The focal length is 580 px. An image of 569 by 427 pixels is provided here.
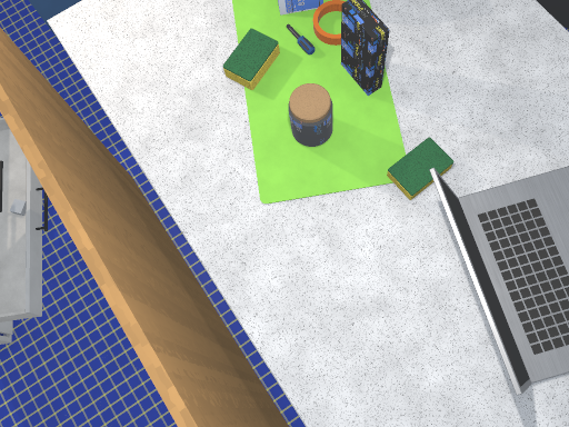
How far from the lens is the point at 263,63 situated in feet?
3.88

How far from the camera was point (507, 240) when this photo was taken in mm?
1047

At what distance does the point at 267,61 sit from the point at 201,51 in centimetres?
15.8

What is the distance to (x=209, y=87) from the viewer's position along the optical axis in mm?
1217

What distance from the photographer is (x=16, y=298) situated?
1749mm

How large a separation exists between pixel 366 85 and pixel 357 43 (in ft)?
0.34

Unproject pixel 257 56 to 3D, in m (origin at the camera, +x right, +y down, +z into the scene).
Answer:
(-0.055, -0.320, 1.181)

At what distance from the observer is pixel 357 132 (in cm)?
115.2

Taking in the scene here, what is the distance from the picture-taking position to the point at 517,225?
3.461ft

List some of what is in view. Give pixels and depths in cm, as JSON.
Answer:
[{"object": "laptop", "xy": [547, 276], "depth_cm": 102.2}, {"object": "box", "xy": [363, 45], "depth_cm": 104.5}, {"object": "sponge", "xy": [251, 59], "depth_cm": 118.0}]

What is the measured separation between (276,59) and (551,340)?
759 millimetres

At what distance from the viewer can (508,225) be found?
1.06 m

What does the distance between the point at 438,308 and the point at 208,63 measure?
0.69 m

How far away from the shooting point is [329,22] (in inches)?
48.83

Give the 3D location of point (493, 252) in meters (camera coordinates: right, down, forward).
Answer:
(0.379, 0.071, 1.042)
